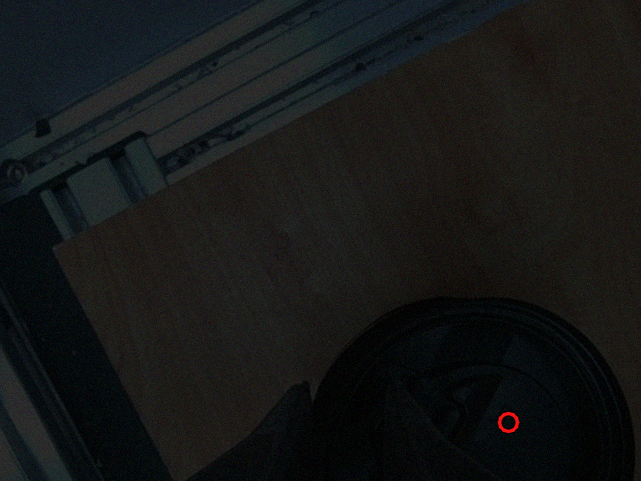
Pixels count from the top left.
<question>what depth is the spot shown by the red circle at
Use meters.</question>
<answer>0.167</answer>
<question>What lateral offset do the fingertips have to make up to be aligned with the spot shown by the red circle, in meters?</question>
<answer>right by 0.043</answer>
